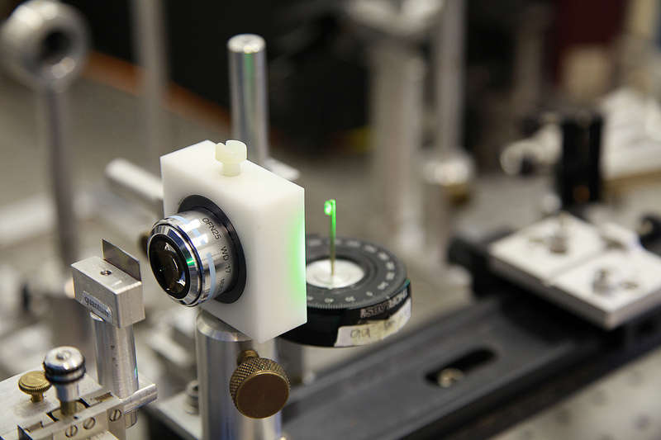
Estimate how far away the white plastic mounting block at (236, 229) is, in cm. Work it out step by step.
Opposite edges: (236, 140), (237, 330)
Real size ≈ 5.4 cm
Apparent size = sqrt((237 - 236)^2 + (330 - 140)^2) = 190 px
Focal length ≈ 1570 px
Depth = focal length * real size / apparent size = 1570 * 5.4 / 190 = 44.6 cm
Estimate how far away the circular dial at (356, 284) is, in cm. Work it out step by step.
Opposite edges: (281, 337), (403, 266)
Real size ≈ 4.3 cm
Apparent size = sqrt((403 - 281)^2 + (337 - 266)^2) = 141 px
Depth = focal length * real size / apparent size = 1570 * 4.3 / 141 = 47.9 cm
